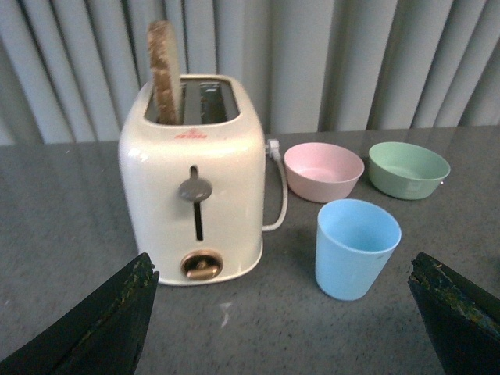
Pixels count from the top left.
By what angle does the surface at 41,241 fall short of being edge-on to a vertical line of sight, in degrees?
roughly 90 degrees

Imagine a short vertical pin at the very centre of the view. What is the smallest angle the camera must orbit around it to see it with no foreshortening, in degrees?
roughly 35 degrees

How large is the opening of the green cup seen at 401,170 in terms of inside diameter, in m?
roughly 0.12 meters

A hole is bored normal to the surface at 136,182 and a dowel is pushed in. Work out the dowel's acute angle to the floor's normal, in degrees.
roughly 85 degrees

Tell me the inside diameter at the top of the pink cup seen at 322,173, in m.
roughly 0.11 meters

